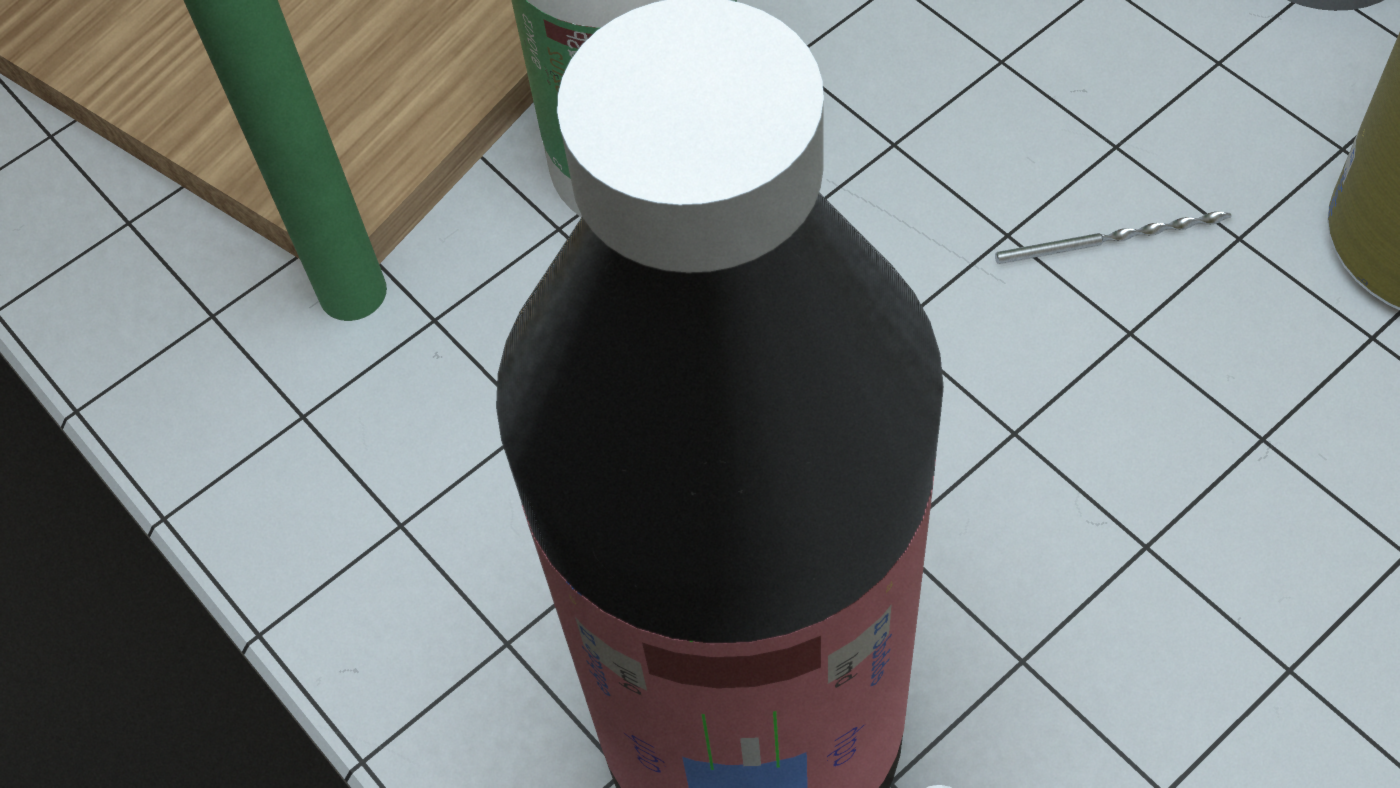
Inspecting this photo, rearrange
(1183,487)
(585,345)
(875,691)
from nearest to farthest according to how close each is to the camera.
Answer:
(585,345)
(875,691)
(1183,487)

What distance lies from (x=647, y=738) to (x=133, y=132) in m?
0.241

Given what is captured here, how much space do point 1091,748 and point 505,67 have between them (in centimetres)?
22.6

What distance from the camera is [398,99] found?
451 mm

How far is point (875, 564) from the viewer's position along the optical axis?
0.247 meters

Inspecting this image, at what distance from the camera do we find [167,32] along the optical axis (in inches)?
18.41

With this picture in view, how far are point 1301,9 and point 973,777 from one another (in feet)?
0.762

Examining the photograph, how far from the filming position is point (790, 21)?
472 mm

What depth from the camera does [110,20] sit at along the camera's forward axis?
471 millimetres

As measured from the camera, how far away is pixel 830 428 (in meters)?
0.224

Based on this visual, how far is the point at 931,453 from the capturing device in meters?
0.244

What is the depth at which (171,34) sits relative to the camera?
1.533 ft

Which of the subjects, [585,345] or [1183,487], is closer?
[585,345]

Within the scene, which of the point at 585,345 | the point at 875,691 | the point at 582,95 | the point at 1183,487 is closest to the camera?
the point at 582,95

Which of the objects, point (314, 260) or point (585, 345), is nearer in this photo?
point (585, 345)

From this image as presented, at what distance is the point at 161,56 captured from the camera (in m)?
0.463

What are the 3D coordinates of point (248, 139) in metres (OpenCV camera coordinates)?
(-0.097, -0.055, 0.374)

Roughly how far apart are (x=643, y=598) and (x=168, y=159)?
25.7 cm

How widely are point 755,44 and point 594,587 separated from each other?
0.282 ft

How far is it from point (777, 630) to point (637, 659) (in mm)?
27

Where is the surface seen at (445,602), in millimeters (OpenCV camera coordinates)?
(-57, 47, 391)

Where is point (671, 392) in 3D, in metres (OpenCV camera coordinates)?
(-0.004, 0.000, 0.216)

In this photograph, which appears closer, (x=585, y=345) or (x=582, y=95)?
(x=582, y=95)
